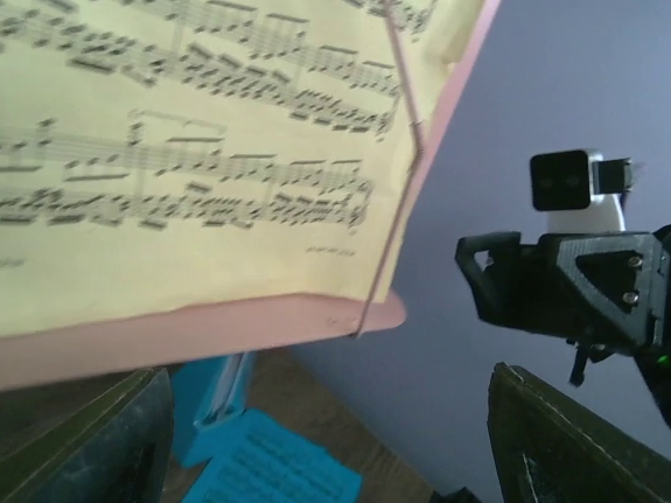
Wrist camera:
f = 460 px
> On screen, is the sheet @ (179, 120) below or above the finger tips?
above
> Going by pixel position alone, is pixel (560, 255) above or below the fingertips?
above
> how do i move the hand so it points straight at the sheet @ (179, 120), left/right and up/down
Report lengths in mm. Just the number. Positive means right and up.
[-50, +40]
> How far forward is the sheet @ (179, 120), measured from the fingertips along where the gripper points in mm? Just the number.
81
